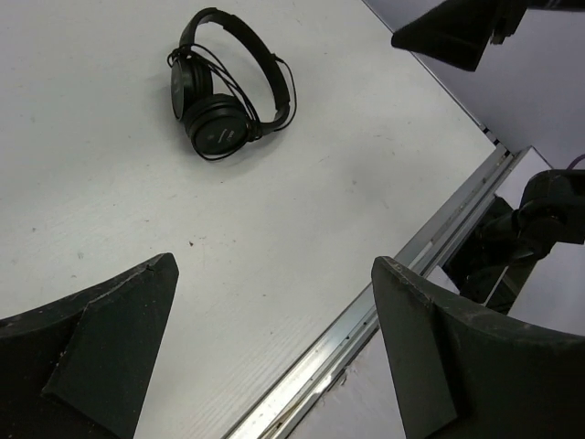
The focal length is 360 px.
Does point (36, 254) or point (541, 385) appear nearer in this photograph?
point (541, 385)

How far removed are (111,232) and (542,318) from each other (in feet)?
1.910

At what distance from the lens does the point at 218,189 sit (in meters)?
0.400

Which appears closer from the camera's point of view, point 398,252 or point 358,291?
point 358,291

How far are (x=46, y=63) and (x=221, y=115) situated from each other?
20.5 centimetres

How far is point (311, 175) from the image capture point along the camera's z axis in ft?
1.503

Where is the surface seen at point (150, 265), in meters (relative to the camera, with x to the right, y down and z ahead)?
(-0.049, 0.015, 0.129)

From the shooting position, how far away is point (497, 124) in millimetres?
697

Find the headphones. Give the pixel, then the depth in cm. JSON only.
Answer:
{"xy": [220, 128], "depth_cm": 37.2}

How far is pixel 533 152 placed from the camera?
677 millimetres

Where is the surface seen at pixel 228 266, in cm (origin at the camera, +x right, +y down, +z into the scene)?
(-5.9, 4.5, 36.8)

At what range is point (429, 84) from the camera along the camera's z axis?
0.645m

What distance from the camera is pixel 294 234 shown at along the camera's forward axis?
0.414 m

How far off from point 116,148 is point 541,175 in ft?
1.647

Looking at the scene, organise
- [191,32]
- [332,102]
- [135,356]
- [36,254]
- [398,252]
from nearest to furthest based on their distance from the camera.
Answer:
[135,356], [36,254], [191,32], [398,252], [332,102]

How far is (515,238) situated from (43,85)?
583mm

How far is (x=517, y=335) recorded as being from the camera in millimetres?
66

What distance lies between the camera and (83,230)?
33.0 cm
